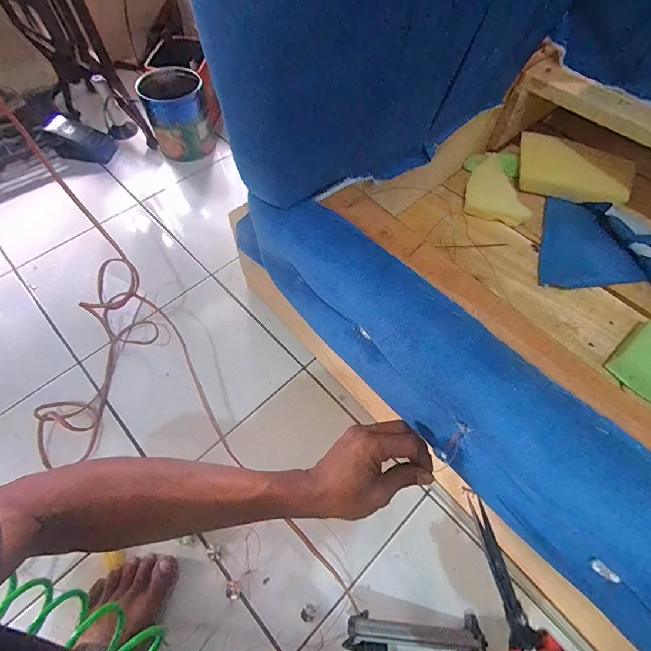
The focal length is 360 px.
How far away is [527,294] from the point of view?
1.700 ft

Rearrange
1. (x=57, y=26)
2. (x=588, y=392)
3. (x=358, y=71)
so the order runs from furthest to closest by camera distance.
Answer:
(x=57, y=26)
(x=358, y=71)
(x=588, y=392)

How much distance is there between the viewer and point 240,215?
57.6 centimetres

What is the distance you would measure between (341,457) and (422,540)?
30.5cm

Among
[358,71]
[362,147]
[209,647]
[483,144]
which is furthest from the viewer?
[483,144]

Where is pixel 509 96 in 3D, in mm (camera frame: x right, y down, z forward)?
(286, -358, 555)

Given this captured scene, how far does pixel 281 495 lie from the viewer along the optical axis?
0.340 meters

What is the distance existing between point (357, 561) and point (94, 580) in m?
0.371

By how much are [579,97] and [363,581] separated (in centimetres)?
76.0

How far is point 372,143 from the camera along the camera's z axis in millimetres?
392

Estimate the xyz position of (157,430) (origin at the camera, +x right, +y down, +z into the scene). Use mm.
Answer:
(-293, 184, 620)

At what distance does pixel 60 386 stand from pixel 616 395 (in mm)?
801

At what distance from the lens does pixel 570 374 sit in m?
0.303

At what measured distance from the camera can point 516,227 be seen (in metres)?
0.577

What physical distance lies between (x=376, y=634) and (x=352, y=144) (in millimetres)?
571

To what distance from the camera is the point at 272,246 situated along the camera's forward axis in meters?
0.443

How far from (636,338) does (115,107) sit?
45.16 inches

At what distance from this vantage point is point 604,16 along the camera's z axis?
17.14 inches

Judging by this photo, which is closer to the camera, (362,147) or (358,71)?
(358,71)

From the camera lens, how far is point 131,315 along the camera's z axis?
2.290ft

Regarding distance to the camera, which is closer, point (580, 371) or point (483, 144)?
point (580, 371)

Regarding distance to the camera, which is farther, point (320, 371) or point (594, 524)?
point (320, 371)

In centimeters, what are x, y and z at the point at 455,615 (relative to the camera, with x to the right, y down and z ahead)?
(18.1, 40.5, 49.6)
